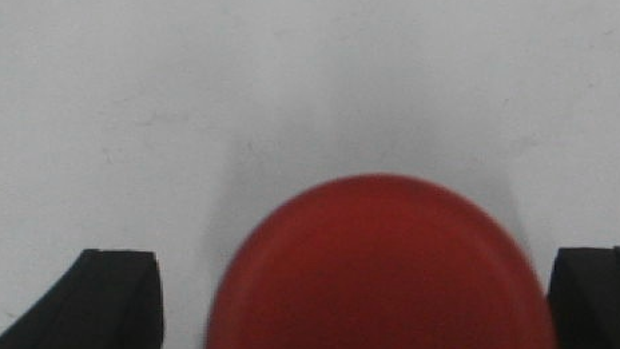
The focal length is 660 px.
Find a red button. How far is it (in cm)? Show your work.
Position in the image: (381, 329)
Opposite edges: (210, 318), (549, 318)
Size in the image = 549 - 210 = 339 px
Actual size: about 5.0 cm
Distance from the camera = focal length * actual size / size in the image = 660 * 5.0 / 339 = 9.7 cm
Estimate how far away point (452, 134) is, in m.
0.156
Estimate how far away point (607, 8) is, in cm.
16.0
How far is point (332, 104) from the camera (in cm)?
15.8
